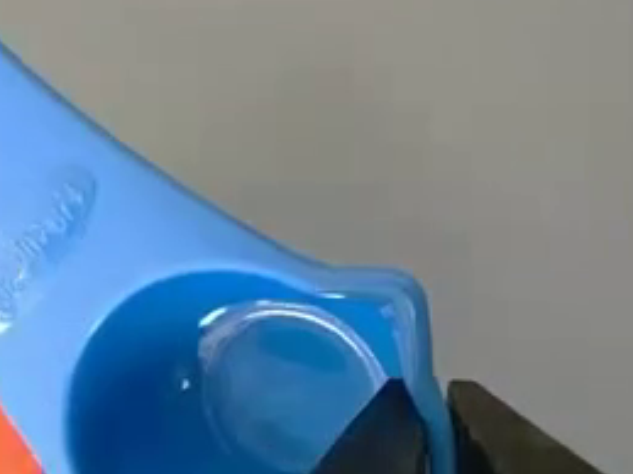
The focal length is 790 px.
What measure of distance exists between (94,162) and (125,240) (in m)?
0.012

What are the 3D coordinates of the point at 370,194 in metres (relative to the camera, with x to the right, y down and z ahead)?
(0.016, -0.012, 0.226)

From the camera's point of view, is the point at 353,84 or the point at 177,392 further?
the point at 353,84

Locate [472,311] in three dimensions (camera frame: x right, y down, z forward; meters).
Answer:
(0.043, 0.020, 0.212)

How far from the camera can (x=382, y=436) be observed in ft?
0.277

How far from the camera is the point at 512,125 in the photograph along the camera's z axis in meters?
0.216

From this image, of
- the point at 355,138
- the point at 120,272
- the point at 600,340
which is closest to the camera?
the point at 120,272

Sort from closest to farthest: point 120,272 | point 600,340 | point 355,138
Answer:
point 120,272 → point 600,340 → point 355,138

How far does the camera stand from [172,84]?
25.0cm

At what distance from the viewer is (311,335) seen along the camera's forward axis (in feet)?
0.379

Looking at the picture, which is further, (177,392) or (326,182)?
(326,182)

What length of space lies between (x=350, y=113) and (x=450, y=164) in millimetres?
34

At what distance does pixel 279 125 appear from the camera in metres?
0.238

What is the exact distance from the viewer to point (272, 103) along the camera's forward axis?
0.240 m

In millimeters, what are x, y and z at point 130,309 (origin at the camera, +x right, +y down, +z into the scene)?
(-25, 10, 109)

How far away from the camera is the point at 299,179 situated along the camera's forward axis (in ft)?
0.767

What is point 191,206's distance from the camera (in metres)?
0.106

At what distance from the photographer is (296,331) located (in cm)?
11.6

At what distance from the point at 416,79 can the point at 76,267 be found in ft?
0.463

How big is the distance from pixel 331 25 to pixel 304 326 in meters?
0.144

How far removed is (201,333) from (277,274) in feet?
0.072

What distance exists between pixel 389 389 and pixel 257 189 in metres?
0.144

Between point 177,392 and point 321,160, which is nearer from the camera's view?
point 177,392
